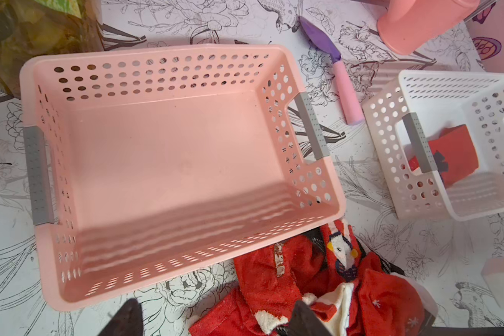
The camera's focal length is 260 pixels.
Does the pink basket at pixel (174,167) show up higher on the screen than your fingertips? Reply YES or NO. YES
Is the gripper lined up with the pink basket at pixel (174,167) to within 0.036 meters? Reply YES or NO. NO
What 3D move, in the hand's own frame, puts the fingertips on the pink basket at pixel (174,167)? 0.053 meters left / 0.057 meters down / 0.228 meters forward
